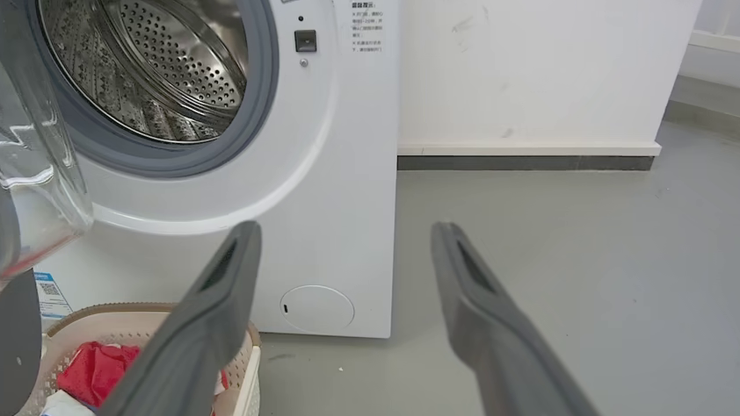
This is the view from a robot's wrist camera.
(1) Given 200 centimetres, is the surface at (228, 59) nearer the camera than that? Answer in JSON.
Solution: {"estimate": true}
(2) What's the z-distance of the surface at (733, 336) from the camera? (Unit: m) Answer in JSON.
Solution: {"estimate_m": 0.724}
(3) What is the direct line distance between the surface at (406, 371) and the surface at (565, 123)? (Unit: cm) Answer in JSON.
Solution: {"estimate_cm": 75.7}
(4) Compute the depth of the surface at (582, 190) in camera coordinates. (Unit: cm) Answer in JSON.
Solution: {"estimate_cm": 109.0}
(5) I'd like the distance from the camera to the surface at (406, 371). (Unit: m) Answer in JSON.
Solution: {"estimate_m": 0.669}
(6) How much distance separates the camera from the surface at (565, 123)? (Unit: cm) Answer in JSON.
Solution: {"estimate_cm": 109.7}
